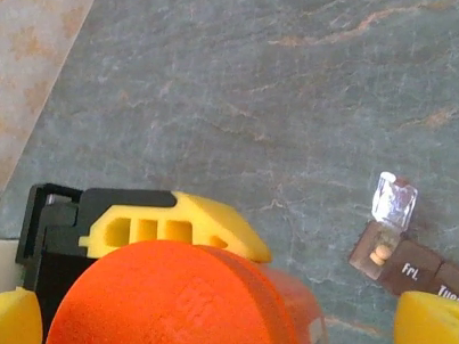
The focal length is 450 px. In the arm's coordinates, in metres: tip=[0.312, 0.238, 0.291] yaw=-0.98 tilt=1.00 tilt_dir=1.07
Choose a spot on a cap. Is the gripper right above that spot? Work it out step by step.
Cap: at (166, 343)
Spot straight below the gripper: (218, 312)
Error right in the picture ~ -0.002 m
Error up in the picture ~ -0.006 m
Picture right, in the arm's axes = (cos(yaw), sin(yaw)) = (cos(-0.98), sin(-0.98)) = (0.557, -0.830)
Picture up, in the arm's axes = (-sin(yaw), cos(yaw)) = (0.830, 0.557)
Move = error right * picture right + error up * picture up = -0.002 * (0.557, -0.830) + (-0.006) * (0.830, 0.557) = (-0.006, -0.002) m
Target = tip + move = (0.312, 0.238) + (-0.006, -0.002) = (0.306, 0.236) m
Distance to move = sqrt((-0.006)**2 + (-0.002)**2) = 0.006 m
Lined up (within 0.02 m)? 0.006 < 0.02, so yes
